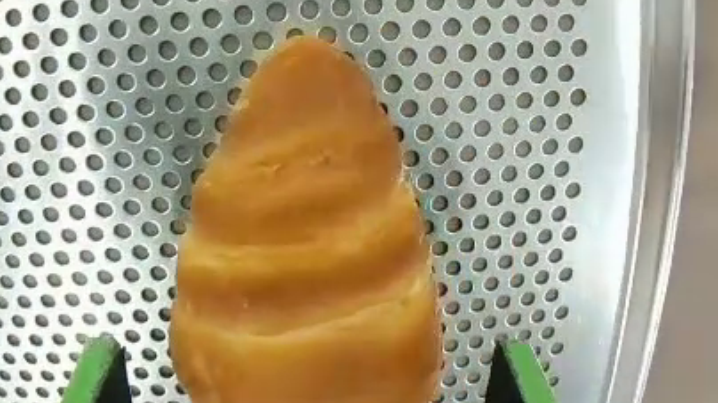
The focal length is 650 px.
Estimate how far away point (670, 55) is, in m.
0.160
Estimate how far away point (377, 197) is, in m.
0.142
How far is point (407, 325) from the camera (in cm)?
14.2
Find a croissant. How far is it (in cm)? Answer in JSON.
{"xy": [306, 249], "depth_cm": 13.9}
